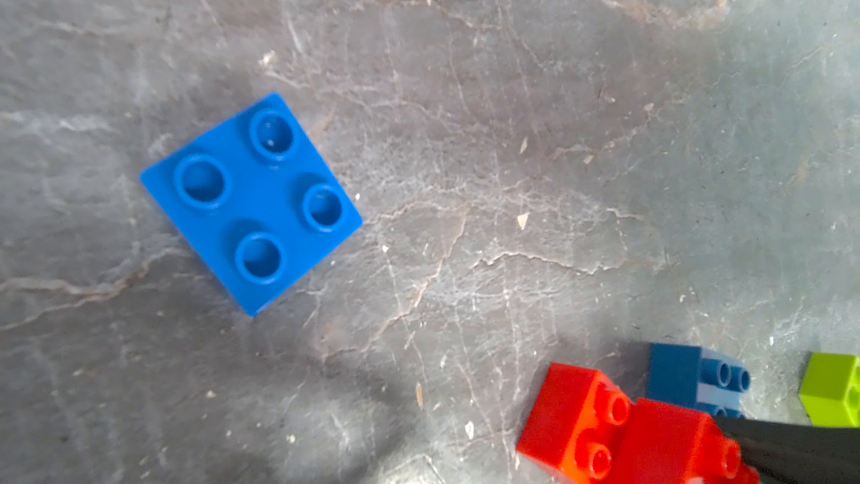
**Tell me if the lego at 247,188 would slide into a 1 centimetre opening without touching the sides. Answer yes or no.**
no

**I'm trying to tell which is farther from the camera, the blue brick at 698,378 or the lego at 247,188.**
the blue brick

